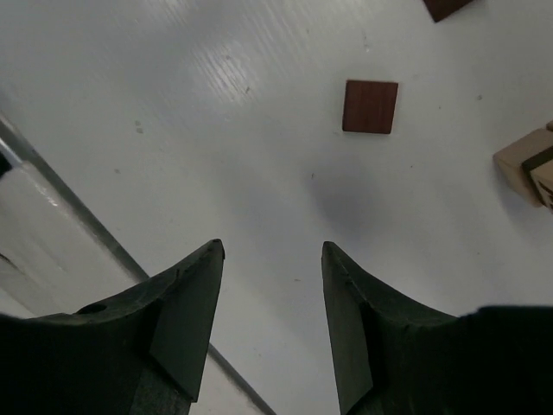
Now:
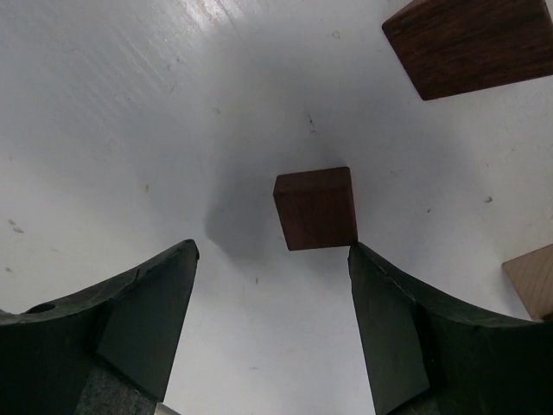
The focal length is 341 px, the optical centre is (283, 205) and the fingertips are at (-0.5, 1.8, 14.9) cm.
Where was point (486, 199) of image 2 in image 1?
[478, 97]
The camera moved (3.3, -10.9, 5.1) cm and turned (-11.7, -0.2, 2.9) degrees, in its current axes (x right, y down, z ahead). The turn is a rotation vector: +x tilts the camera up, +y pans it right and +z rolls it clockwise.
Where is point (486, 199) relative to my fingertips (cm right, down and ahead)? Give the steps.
In image 1: (478, 97)
Lens distortion: small
Corrected for the turn = (478, 97) rotated by (11.7, 0.2, -2.9) degrees = (490, 2)
Shift in y = 2 - 199 = -197 px
Pixels from centre = 2 - 205 = -203 px
Depth = (focal length · move down - pixels from centre · move ahead) / shift = (341 · (-10.9) - (-203) · 5.1) / (-197) = (-3716.9 - (-1035.3)) / (-197) = -2681.6 / (-197) = 13.6 cm
Right of the camera = (x - centre x) · depth / focal length = (486 - 283) · 13.6 / 341 = 8.1 cm
Down from the camera = (y - centre y) · depth / focal length = (199 - 205) · 13.6 / 341 = -0.2 cm
Offset = (right, down, depth) - fingertips = (8.1, -0.2, 13.6) - (-0.5, 1.8, 14.9) = (8.6, -2.0, -1.3) cm
Would the fingertips close on that exact spot? no
